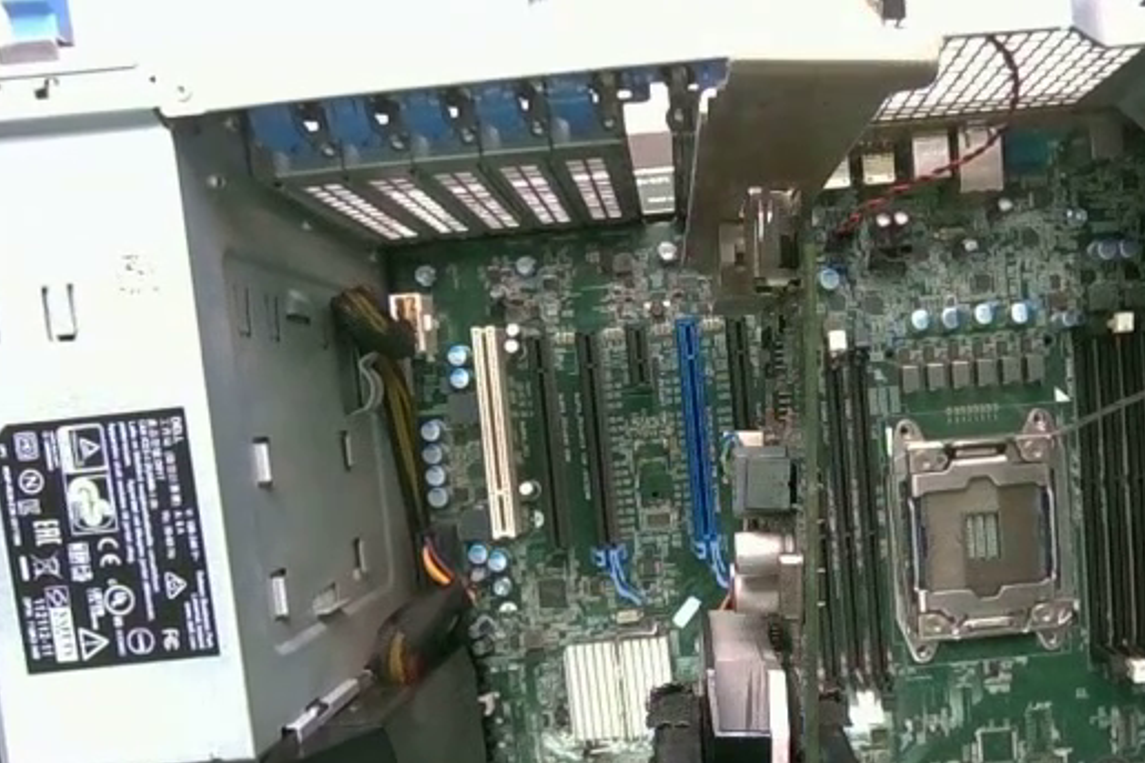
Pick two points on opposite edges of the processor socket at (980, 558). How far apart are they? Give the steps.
True span: about 8.3 cm
Opposite edges: (969, 440), (988, 636)
Span in pixels = sqrt((988 - 969)^2 + (636 - 440)^2) = 197 px
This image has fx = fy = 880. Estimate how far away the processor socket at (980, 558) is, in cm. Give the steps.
Distance from the camera = focal length * true span / span in pixels = 880 * 8.3 / 197 = 37.1 cm
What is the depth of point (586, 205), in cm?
32.3
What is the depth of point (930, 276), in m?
0.360
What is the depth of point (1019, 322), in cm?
36.0
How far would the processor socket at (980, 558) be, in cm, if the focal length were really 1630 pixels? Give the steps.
Distance from the camera = focal length * true span / span in pixels = 1630 * 8.3 / 197 = 68.7 cm
